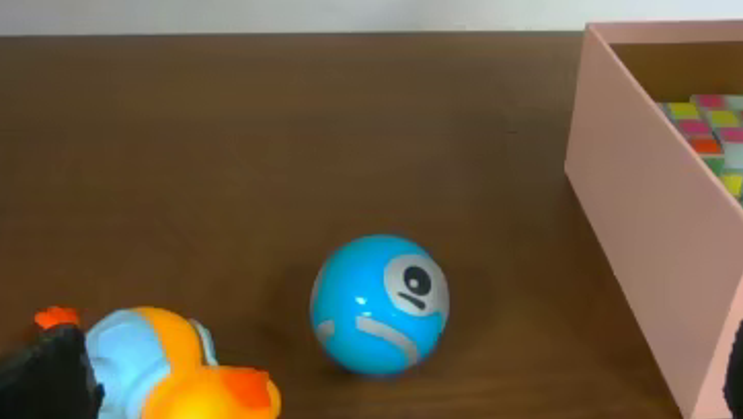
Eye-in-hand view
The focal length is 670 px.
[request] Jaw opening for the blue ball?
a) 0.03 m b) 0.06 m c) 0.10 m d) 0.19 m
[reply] b) 0.06 m
